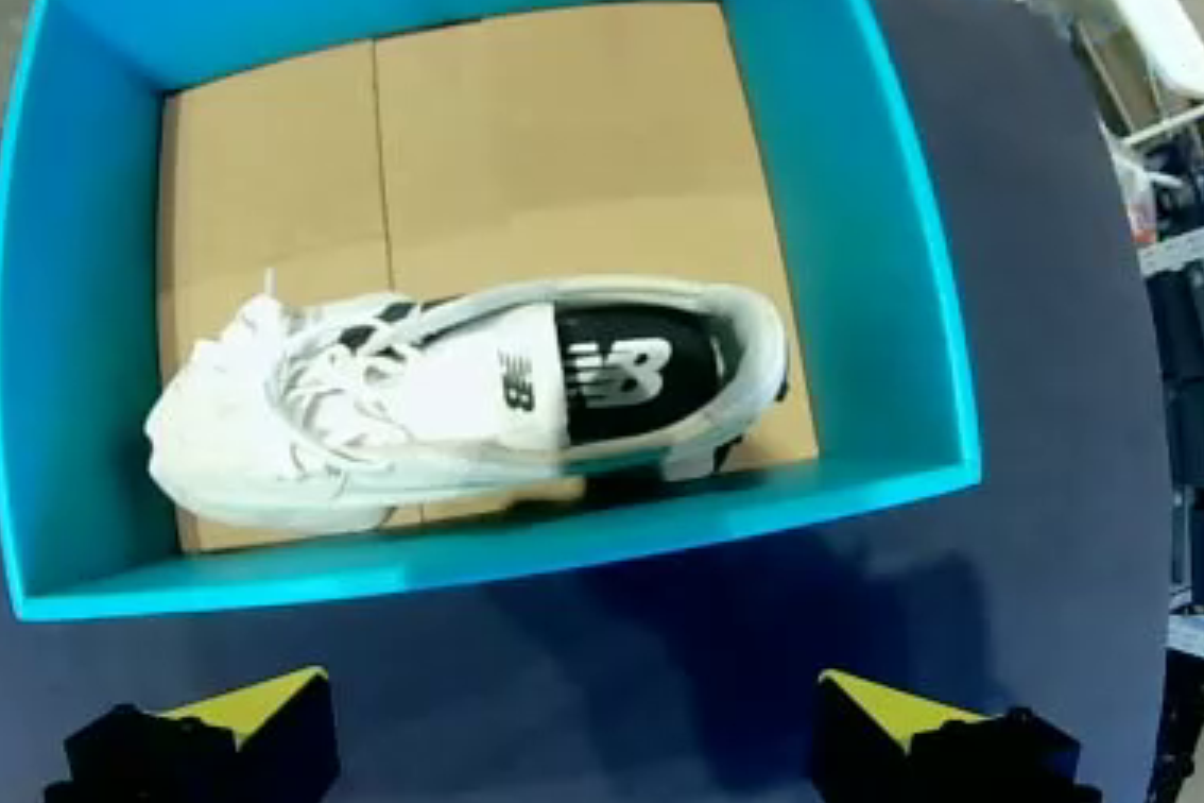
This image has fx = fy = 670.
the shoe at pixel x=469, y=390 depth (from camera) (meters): 0.240
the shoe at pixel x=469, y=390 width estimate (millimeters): 74
